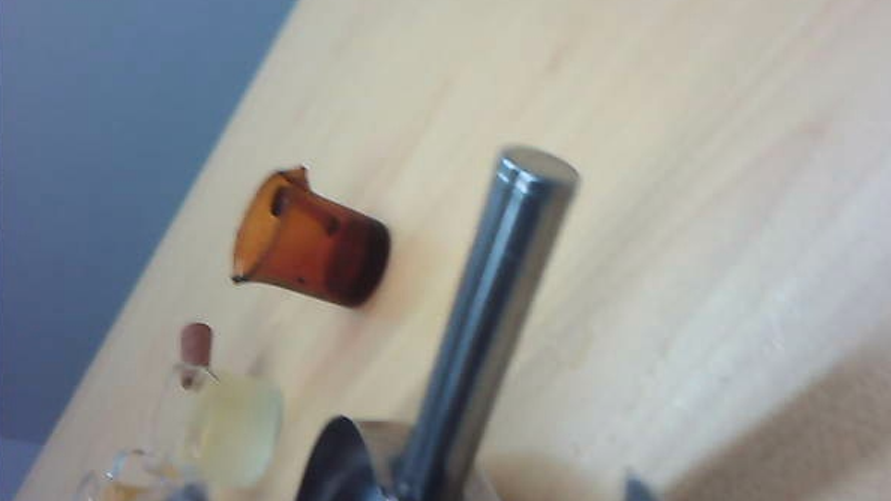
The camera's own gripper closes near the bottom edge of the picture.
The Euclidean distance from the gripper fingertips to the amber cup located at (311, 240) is 24.6 cm.
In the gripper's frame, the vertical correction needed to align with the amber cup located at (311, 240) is 9.6 cm down.
